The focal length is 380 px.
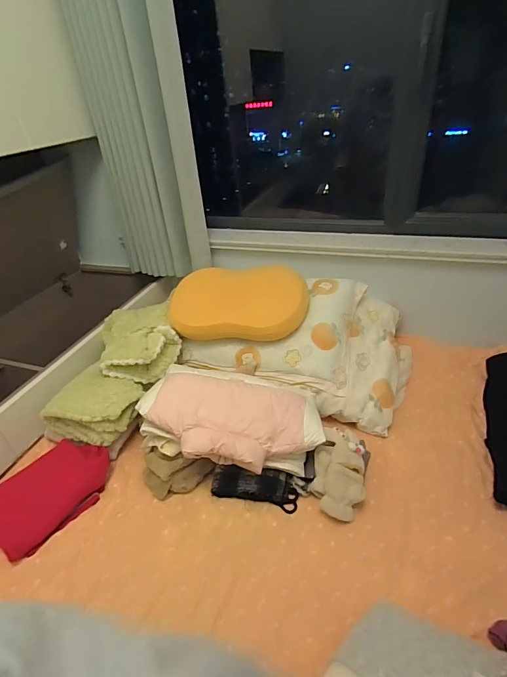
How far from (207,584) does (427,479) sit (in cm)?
64.0

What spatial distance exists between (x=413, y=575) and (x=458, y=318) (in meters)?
0.914

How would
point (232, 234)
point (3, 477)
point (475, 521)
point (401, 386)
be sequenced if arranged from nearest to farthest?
point (475, 521) → point (3, 477) → point (401, 386) → point (232, 234)

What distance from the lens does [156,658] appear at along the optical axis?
373mm

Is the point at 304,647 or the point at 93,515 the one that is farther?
the point at 93,515

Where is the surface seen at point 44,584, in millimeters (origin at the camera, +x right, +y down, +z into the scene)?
(-494, 582, 891)

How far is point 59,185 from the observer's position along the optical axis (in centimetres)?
158.0

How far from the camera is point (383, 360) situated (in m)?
1.286

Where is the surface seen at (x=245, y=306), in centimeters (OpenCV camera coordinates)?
(-2.8, -11.0, 130.8)

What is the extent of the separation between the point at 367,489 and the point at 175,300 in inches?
34.46

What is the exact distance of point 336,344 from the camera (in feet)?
4.037

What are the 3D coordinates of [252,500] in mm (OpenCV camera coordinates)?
(-3, 454, 1053)

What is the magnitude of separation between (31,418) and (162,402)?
17.89 inches

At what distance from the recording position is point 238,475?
1.055 meters

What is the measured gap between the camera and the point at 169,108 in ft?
4.130

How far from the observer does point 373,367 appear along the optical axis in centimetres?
125.8

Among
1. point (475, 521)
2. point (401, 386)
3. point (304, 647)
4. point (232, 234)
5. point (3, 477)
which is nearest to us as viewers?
point (304, 647)

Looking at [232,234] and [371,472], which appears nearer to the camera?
[371,472]

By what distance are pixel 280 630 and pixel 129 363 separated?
79.1cm

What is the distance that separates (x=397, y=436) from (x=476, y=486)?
0.241m

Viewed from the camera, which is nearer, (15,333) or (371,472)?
(371,472)

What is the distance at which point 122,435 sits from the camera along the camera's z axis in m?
1.152

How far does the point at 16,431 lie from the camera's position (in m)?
1.115
